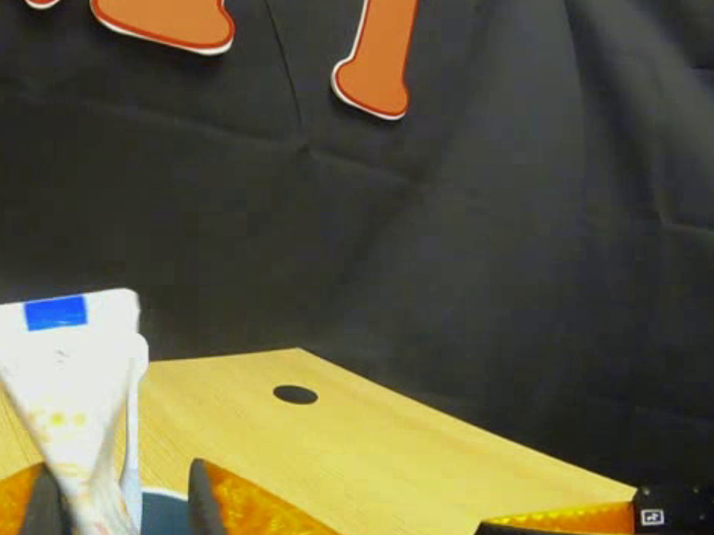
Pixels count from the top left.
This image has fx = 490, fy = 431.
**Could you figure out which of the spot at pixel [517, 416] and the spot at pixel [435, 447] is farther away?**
the spot at pixel [517, 416]

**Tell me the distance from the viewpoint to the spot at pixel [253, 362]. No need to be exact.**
634 millimeters

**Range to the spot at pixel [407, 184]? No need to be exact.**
720 millimeters

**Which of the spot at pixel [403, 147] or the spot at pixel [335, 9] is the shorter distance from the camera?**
the spot at pixel [335, 9]

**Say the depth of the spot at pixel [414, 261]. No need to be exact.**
792 millimeters

